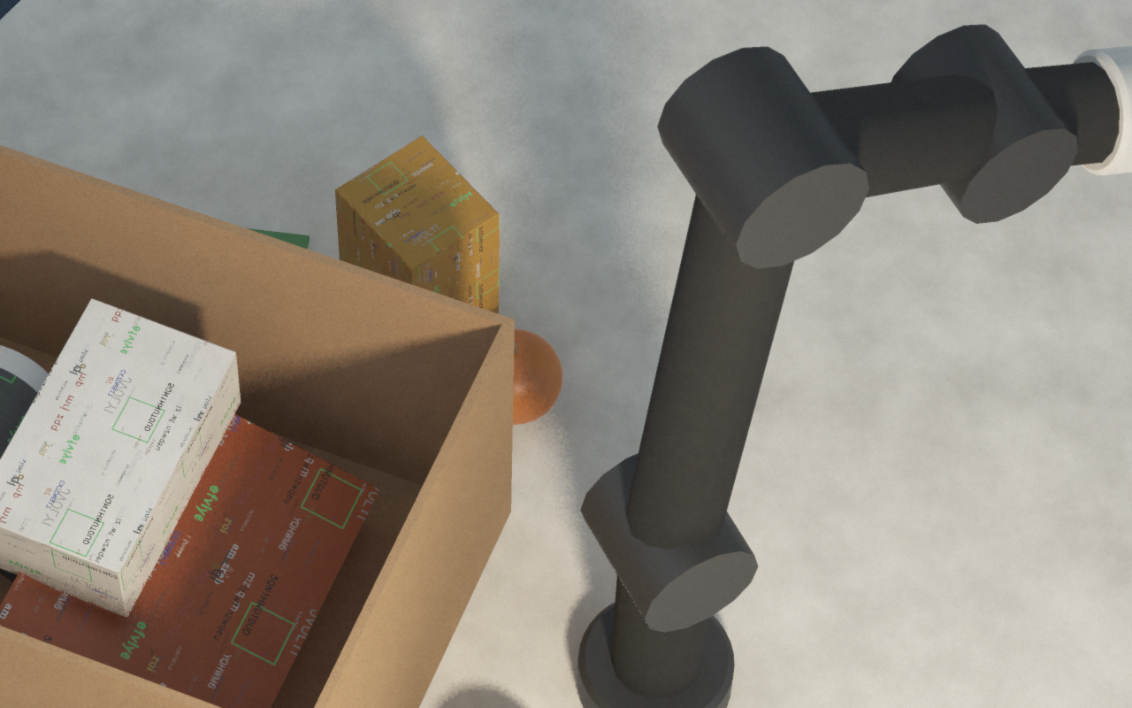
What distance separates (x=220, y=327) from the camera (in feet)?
6.390

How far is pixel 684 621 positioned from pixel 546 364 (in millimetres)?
275

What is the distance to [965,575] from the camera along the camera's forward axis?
1987mm

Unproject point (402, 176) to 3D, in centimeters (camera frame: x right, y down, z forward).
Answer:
(-10.4, -11.3, 199.0)

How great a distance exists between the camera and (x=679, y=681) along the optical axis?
188.3 cm

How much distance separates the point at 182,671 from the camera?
73.05 inches

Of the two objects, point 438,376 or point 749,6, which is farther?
point 749,6

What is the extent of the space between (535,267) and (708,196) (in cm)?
62.5

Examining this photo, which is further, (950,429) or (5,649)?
(950,429)

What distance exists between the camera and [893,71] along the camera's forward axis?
7.262ft

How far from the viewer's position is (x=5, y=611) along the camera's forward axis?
183.8cm

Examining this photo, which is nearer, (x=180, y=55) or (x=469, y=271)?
(x=469, y=271)

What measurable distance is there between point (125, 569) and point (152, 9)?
0.565 meters

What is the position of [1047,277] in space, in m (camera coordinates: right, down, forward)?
(0.327, -0.052, 2.118)

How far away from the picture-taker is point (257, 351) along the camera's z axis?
1.954 m

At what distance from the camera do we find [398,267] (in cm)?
196.7

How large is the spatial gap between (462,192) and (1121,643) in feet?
1.658
